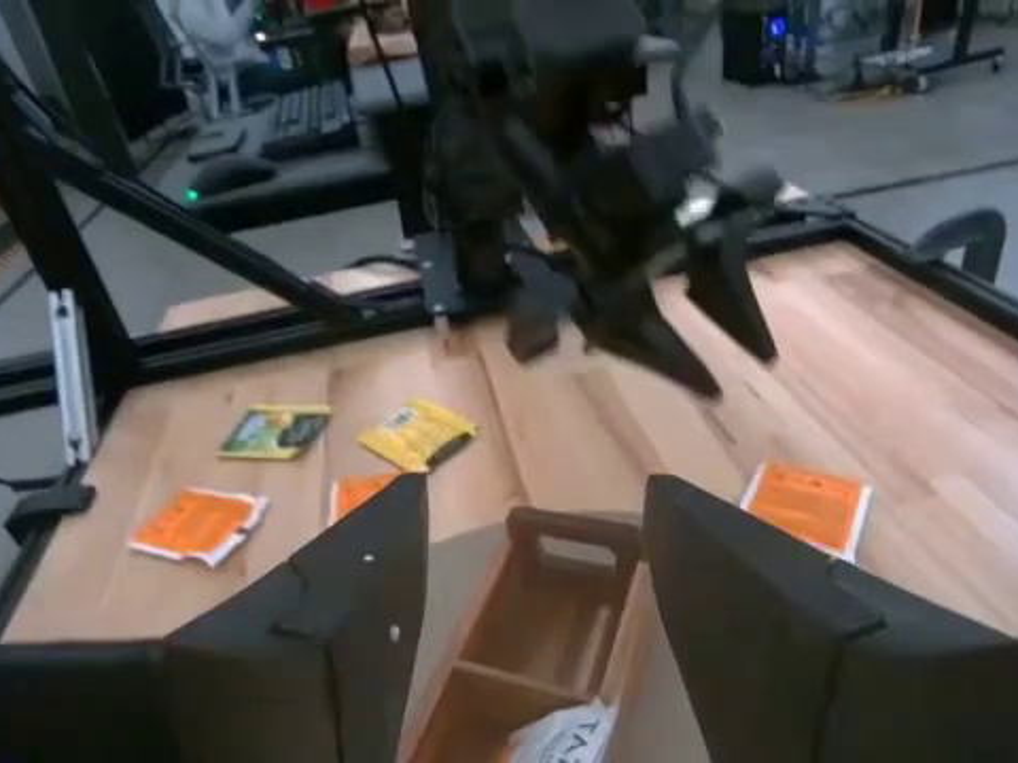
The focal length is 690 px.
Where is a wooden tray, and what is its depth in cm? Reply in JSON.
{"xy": [543, 653], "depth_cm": 34.1}
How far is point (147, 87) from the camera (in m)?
4.88
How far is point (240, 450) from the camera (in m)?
0.54
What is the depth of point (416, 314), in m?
0.66
